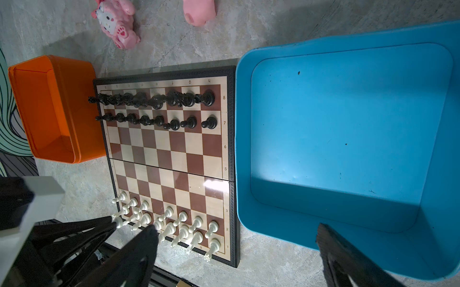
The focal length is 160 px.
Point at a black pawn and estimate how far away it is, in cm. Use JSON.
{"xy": [209, 124], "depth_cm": 21.7}
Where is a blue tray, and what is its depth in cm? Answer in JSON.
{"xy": [347, 126], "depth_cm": 17.8}
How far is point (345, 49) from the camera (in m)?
0.157
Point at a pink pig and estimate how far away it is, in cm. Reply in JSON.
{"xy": [200, 10], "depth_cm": 19.2}
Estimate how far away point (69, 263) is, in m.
0.195
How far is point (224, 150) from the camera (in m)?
0.226
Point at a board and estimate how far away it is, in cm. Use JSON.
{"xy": [173, 168], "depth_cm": 27.0}
